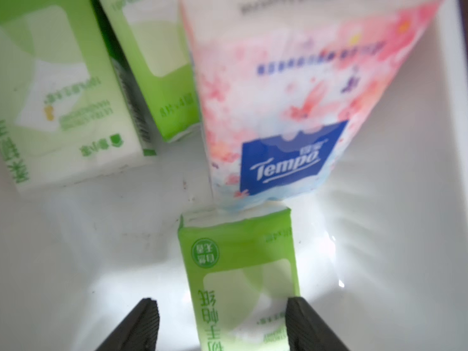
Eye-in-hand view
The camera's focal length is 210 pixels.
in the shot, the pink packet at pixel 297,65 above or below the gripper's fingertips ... Above.
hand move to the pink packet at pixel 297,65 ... Right by 1.6 cm, up by 8.9 cm, back by 1.1 cm.
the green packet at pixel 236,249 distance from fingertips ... 2.7 cm.
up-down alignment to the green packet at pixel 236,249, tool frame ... Up by 2.5 cm.
